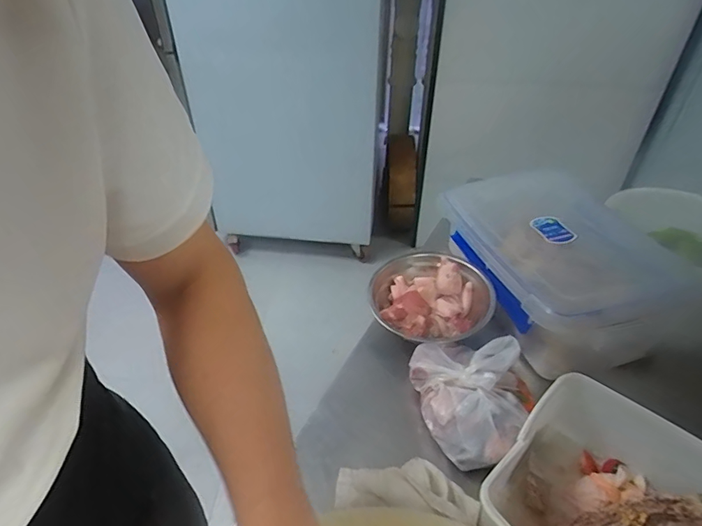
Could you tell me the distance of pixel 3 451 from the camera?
0.235m

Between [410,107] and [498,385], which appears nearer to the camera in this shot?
[498,385]

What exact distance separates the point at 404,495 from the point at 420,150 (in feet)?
4.957

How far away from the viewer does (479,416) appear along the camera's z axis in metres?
0.542

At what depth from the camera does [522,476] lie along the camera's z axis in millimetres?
542

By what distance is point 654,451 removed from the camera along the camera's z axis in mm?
515

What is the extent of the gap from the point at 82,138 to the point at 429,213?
168.5 centimetres

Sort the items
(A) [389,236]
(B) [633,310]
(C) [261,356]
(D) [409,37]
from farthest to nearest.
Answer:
(A) [389,236] → (D) [409,37] → (B) [633,310] → (C) [261,356]

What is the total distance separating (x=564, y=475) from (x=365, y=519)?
25.8 centimetres

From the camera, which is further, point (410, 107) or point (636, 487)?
point (410, 107)

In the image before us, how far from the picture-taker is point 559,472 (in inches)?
21.42

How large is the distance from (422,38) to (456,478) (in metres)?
1.733

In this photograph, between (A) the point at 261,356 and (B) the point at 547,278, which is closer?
(A) the point at 261,356

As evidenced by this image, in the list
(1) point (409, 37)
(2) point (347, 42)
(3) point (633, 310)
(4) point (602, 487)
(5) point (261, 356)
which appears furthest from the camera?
(1) point (409, 37)

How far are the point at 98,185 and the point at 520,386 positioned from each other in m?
0.544

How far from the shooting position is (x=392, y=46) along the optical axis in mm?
1785

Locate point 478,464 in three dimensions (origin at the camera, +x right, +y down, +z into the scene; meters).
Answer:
(0.146, 0.232, 0.534)

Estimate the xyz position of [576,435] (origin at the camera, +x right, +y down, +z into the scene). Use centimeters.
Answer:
(27.8, 21.3, 57.3)

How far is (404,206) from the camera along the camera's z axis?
6.336 ft

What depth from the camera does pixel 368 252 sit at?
6.293 ft

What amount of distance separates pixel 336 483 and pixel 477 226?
42.2 centimetres

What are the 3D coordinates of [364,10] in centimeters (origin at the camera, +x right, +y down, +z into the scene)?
(3.8, -70.7, 130.2)

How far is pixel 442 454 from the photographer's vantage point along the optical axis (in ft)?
1.869
